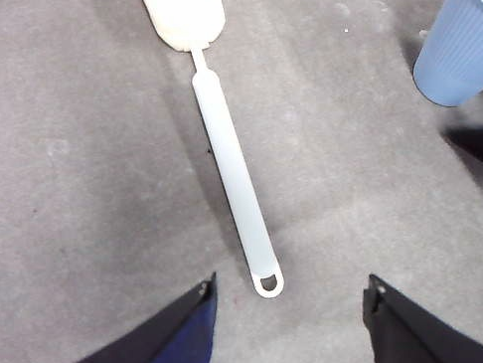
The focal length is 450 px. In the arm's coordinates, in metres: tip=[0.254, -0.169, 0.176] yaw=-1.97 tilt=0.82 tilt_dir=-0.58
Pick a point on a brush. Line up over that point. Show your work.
Brush: pixel (227, 150)
Spot straight below the gripper: (244, 356)
Error right in the image ≈ -0.018 m
Error up in the image ≈ 0.130 m
Image right, in the arm's axes = (cos(yaw), sin(yaw)) = (cos(-1.97), sin(-1.97)) = (-0.389, -0.921)
Image up, in the arm's axes = (-sin(yaw), cos(yaw)) = (0.921, -0.389)
Move = error right × image right + error up × image up = -0.018 × (-0.389, -0.921) + 0.130 × (0.921, -0.389) = (0.127, -0.034) m
Target = tip + move = (0.254, -0.169) + (0.127, -0.034) = (0.381, -0.203) m
Length of the move = √(0.127² + (-0.034)²) = 0.131 m
Lined up already (within 0.02 m)? 0.131 ≥ 0.02, so no
